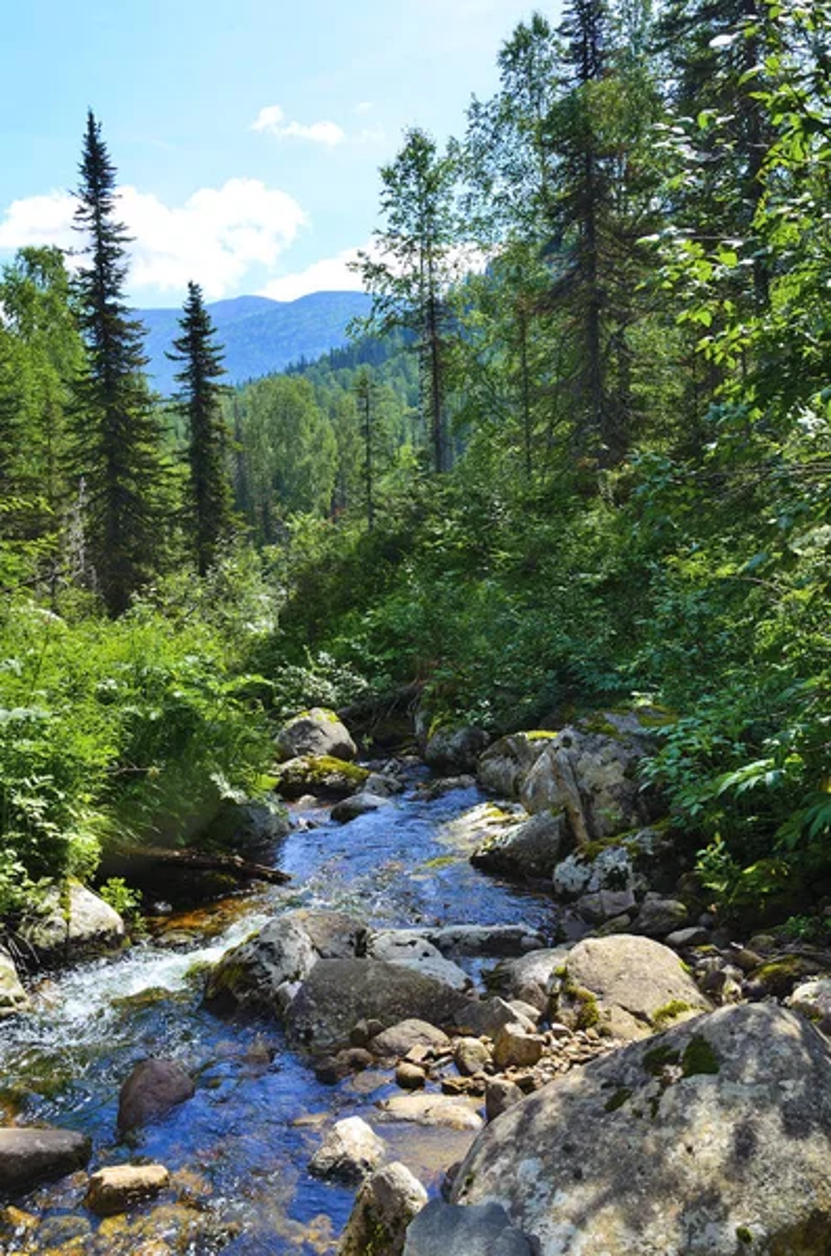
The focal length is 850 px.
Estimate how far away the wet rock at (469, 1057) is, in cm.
538.3
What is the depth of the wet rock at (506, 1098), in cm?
472.7
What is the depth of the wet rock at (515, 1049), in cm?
527.3
